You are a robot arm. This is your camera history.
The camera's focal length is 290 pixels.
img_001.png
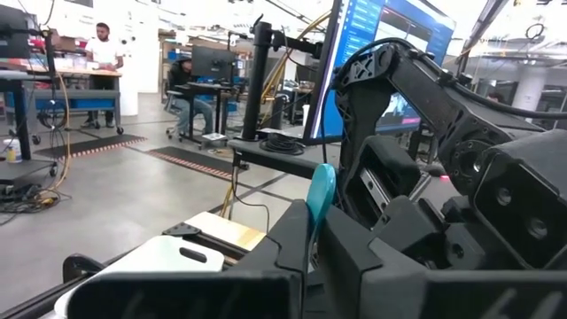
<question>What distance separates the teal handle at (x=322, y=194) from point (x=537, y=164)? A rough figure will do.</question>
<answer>0.1 m</answer>
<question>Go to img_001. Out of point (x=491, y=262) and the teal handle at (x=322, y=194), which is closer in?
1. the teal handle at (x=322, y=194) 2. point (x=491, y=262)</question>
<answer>1. the teal handle at (x=322, y=194)</answer>
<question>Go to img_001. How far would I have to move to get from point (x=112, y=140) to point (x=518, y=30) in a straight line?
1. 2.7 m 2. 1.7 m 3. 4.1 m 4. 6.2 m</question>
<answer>4. 6.2 m</answer>
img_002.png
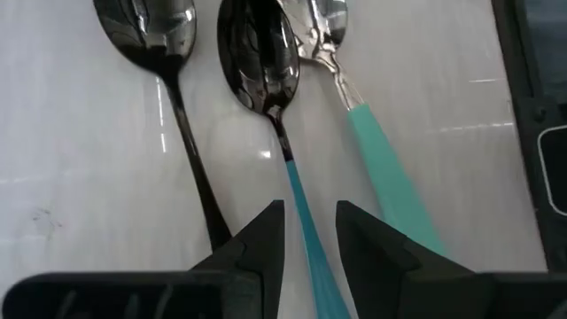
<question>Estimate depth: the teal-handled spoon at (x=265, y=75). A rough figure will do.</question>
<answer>0.1 m</answer>
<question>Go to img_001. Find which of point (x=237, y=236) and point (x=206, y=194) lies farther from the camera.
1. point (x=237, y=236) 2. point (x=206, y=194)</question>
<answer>2. point (x=206, y=194)</answer>
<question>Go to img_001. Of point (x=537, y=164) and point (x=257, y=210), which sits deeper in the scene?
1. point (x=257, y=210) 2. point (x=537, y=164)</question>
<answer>1. point (x=257, y=210)</answer>
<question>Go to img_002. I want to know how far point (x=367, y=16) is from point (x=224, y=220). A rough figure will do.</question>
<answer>0.1 m</answer>
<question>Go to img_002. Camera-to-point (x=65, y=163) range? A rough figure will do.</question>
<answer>0.1 m</answer>
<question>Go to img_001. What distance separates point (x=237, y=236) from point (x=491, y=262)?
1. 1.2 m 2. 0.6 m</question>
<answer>2. 0.6 m</answer>
